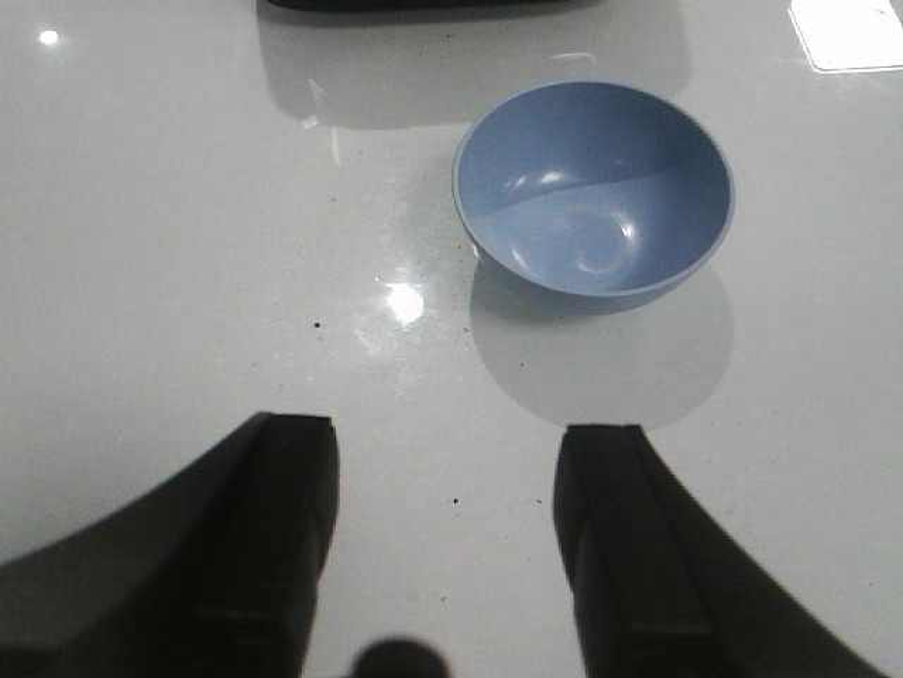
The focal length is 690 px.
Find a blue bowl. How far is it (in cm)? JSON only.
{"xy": [594, 189], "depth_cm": 40.1}
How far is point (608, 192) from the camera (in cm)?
39.9
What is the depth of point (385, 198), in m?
0.409
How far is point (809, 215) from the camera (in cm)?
39.3
